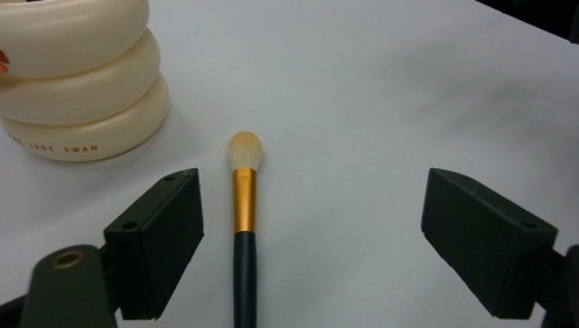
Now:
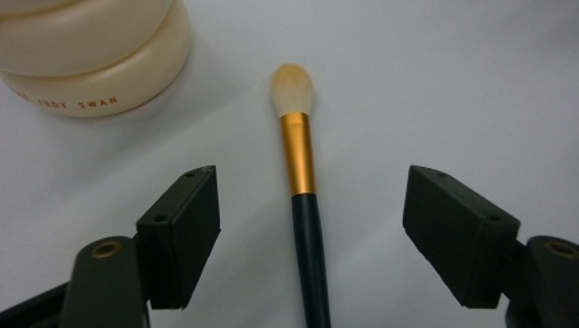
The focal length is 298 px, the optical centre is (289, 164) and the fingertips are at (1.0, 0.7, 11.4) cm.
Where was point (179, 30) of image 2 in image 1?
[159, 100]
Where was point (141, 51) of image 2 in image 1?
[125, 112]
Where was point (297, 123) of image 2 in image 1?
[245, 176]
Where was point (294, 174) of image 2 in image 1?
[238, 216]
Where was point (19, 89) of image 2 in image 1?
[15, 133]
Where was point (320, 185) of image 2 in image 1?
[261, 228]
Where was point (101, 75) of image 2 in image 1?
[88, 128]
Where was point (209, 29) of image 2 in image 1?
[185, 102]
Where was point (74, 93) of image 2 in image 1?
[62, 140]
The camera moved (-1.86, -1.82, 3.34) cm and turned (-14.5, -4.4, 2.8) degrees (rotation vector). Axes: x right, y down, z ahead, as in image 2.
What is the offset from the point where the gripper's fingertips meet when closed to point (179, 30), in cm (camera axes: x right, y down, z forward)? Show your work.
In image 1: (159, 100)
Lens distortion: small
Corrected for the turn = (159, 100) rotated by (14.5, 4.4, -2.8) degrees = (170, 25)
Shift in x = 170 - 179 = -9 px, too small to triangulate
Depth ≈ 16.5 cm
Right of the camera = (x - centre x) * depth / focal length = (179 - 289) * 16.5 / 298 = -6.1 cm
Down from the camera = (y - centre y) * depth / focal length = (30 - 164) * 16.5 / 298 = -7.4 cm
Offset = (right, down, depth) - fingertips = (-6.1, -7.4, 16.5) - (1.0, 0.7, 11.4) = (-7.1, -8.1, 5.1) cm
If I closed now, would that point be between the fingertips? no
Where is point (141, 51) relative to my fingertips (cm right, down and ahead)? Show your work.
In image 1: (125, 112)
Lens distortion: small, but the shift is too small to rely on once the turn is undone
Depth ≈ 14.5 cm
Right of the camera = (x - centre x) * depth / focal length = (141 - 289) * 14.5 / 298 = -7.2 cm
Down from the camera = (y - centre y) * depth / focal length = (51 - 164) * 14.5 / 298 = -5.5 cm
Offset = (right, down, depth) - fingertips = (-7.2, -5.5, 14.5) - (1.0, 0.7, 11.4) = (-8.2, -6.2, 3.1) cm
If I closed now, would that point be between the fingertips? no
